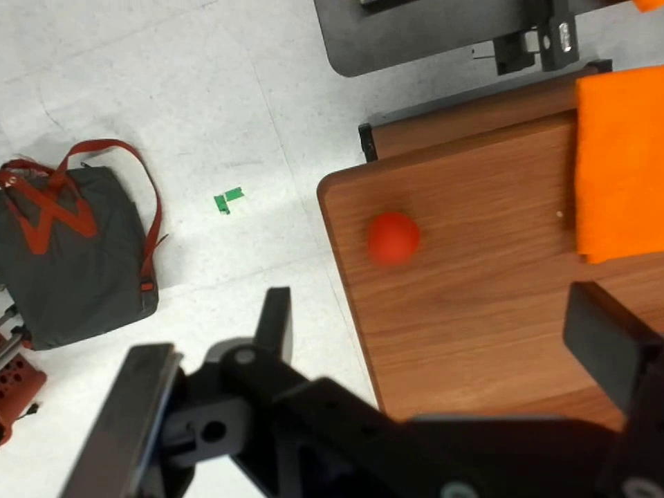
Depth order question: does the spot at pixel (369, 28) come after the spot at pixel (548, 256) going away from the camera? No
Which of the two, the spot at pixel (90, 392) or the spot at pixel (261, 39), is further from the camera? The spot at pixel (90, 392)
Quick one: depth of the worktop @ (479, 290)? 17.6 inches
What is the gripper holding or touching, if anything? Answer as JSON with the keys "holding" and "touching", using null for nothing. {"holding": null, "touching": null}
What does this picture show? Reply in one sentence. A view from above, past a black gripper, of a brown wood-grain tabletop with a round red object and an orange cloth-like item on it, and a dark grey bag with reddish straps on the pale floor beside it.
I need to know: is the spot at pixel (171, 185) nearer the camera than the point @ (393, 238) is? No
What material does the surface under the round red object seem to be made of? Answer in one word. Wood
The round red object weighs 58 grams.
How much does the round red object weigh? 58 grams
